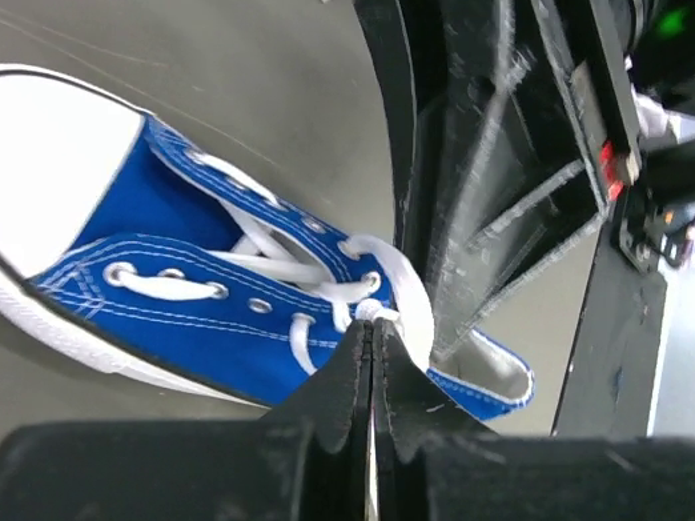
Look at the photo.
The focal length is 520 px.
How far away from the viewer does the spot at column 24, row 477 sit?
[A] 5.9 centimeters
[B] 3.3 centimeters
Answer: [B] 3.3 centimeters
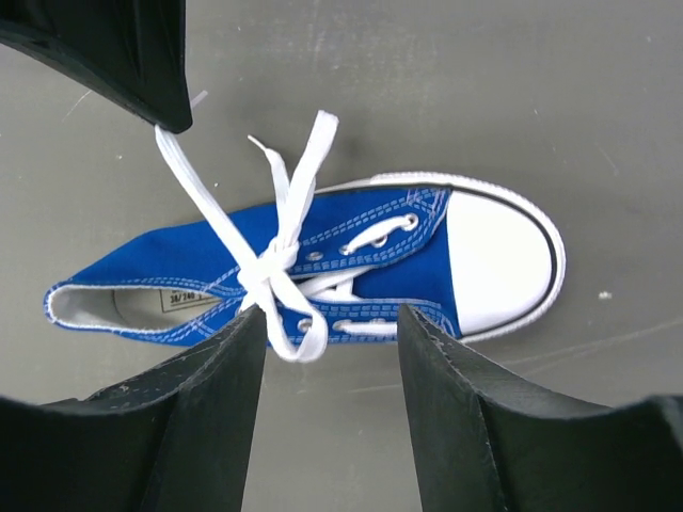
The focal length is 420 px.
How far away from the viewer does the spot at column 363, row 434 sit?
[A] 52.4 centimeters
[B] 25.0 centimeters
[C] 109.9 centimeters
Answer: [B] 25.0 centimeters
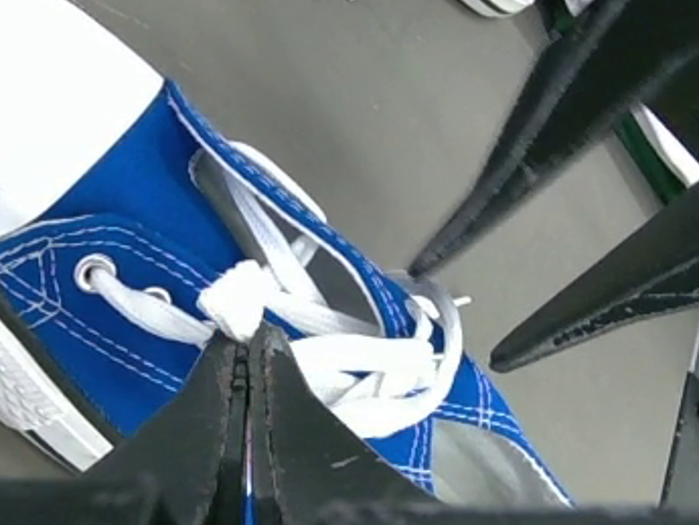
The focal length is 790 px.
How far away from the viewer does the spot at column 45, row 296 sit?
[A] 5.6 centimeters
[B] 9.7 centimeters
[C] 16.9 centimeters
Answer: [C] 16.9 centimeters
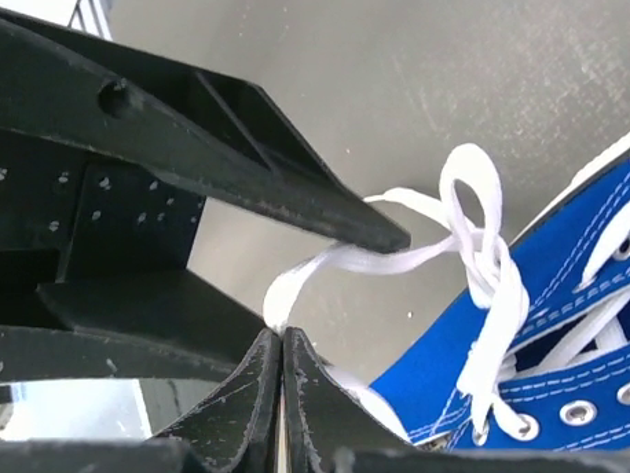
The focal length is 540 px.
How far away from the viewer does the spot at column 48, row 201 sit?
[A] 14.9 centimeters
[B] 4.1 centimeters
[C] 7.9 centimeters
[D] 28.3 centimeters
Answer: [A] 14.9 centimeters
